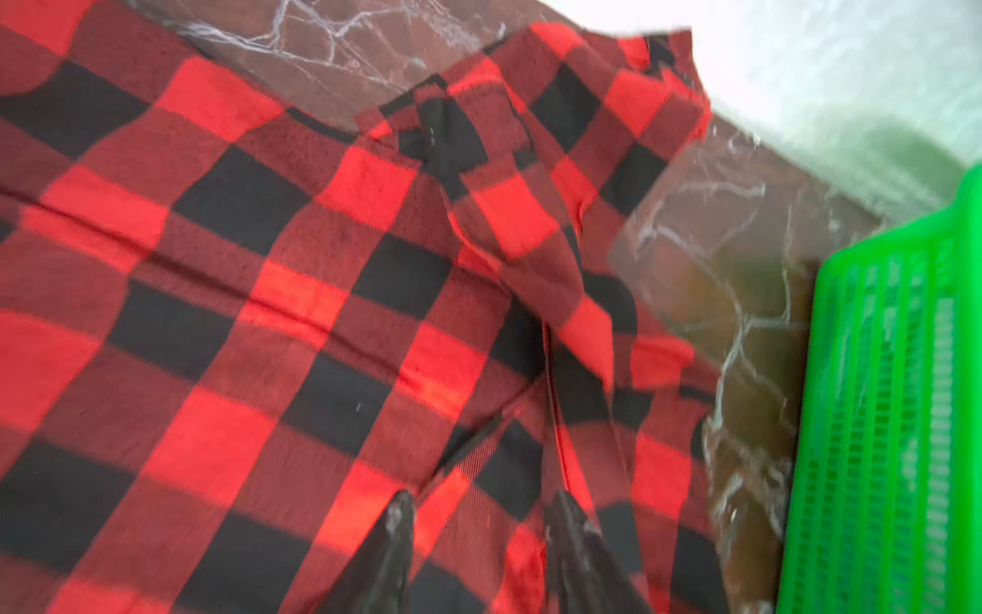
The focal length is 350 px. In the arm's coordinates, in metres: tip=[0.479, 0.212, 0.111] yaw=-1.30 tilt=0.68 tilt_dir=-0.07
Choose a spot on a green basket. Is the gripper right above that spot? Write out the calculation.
Green basket: pixel (885, 519)
Going straight down, the gripper lands at: (428, 441)
Offset right in the image ≈ 0.251 m
Offset up in the image ≈ -0.043 m
Image right, in the arm's axes = (cos(yaw), sin(yaw)) = (cos(-1.30), sin(-1.30)) = (0.267, -0.964)
Image up, in the arm's axes = (-sin(yaw), cos(yaw)) = (0.964, 0.267)
Move = offset right * image right + offset up * image up = 0.251 * (0.267, -0.964) + (-0.043) * (0.964, 0.267) = (0.026, -0.253) m
New position = tip + move = (0.479, 0.212) + (0.026, -0.253) = (0.505, -0.041) m
Length of the move = sqrt(0.026^2 + (-0.253)^2) = 0.254 m
Lined up (within 0.02 m)? 0.254 >= 0.02, so no
